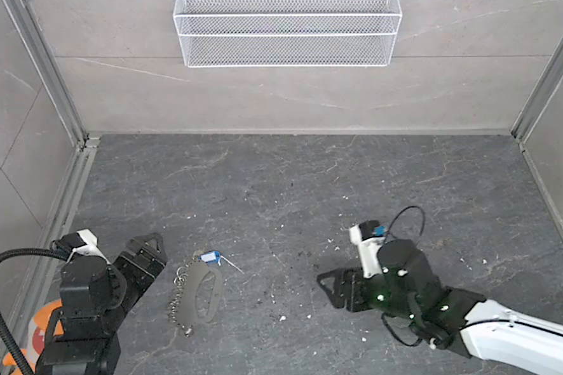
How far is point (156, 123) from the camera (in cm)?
124.5
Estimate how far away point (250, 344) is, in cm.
87.8
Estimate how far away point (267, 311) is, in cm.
91.9
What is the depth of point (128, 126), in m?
1.250
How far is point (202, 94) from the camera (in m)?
1.171
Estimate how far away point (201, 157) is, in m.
1.185
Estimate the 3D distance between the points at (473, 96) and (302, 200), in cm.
51.6
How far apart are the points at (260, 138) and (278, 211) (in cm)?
23.9
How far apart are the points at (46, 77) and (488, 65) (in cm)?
104.9
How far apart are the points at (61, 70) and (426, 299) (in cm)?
96.5
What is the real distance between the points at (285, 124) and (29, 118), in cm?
61.2
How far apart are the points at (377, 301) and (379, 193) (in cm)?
41.6
